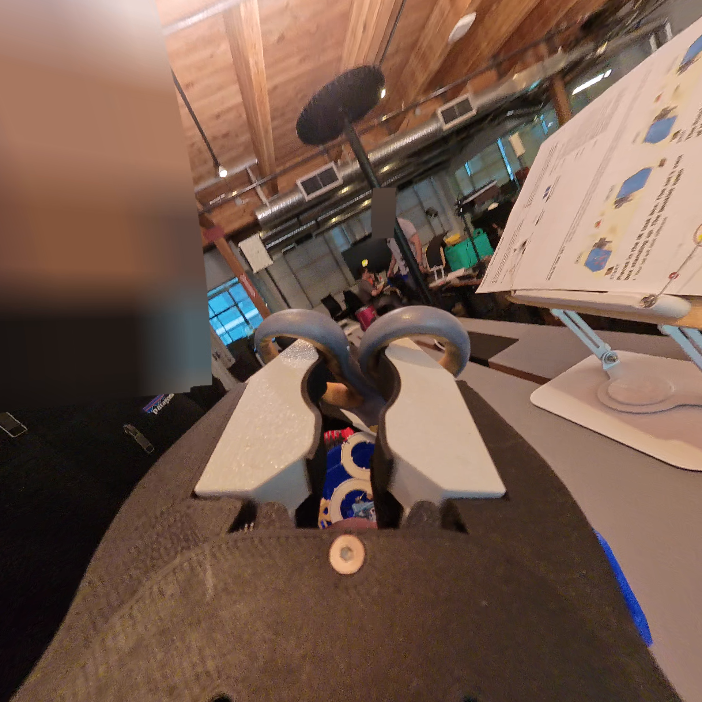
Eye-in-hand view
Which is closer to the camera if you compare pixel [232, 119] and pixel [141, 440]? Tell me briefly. It's pixel [141, 440].
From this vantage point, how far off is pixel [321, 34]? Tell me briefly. The camera is 292.5 centimeters from pixel [321, 34].
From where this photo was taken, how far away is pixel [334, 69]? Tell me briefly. Its depth is about 349.2 centimeters.
